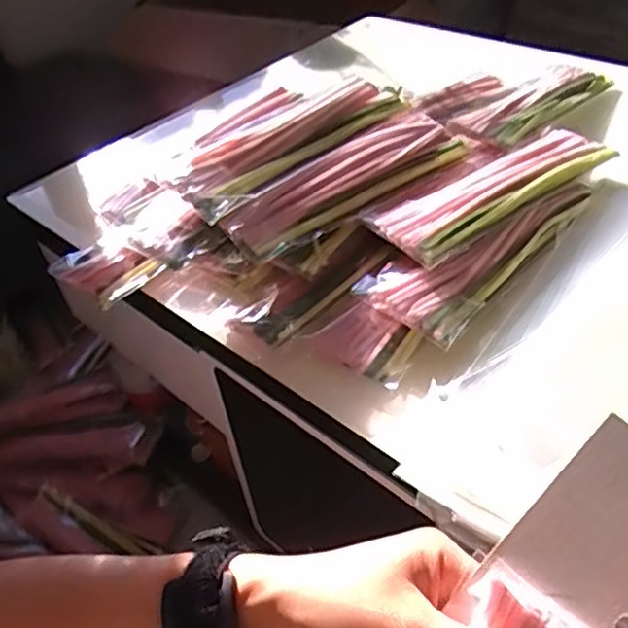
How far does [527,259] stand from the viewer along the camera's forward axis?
612 mm

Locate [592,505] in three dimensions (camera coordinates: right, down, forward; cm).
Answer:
(11.4, 7.8, 25.8)

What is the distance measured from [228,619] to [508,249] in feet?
1.48

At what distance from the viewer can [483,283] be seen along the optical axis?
580mm

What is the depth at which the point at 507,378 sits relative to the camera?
503mm

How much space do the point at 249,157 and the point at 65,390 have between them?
656 millimetres

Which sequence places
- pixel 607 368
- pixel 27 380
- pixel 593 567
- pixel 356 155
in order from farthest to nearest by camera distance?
pixel 27 380, pixel 356 155, pixel 607 368, pixel 593 567

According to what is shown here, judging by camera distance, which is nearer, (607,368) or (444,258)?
(607,368)

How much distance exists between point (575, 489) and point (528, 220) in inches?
16.85

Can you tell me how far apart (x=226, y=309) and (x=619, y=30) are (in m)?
1.63

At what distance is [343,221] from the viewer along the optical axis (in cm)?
63.0

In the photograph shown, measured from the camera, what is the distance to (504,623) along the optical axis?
10.08 inches

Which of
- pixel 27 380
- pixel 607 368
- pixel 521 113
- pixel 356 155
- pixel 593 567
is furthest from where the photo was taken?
pixel 27 380

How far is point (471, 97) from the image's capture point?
33.39 inches

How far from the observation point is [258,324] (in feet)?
1.93

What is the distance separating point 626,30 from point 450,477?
170.9 cm

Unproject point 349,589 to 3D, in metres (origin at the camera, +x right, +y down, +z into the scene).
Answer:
(0.015, 0.120, 0.274)

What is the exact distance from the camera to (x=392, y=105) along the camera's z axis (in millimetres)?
744

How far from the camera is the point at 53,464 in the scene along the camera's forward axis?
107.7 centimetres

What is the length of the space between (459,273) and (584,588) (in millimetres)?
359

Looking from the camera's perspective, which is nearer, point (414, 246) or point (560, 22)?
point (414, 246)

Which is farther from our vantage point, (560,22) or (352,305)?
(560,22)

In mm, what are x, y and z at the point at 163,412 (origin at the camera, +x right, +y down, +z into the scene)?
(-249, 164, 1048)
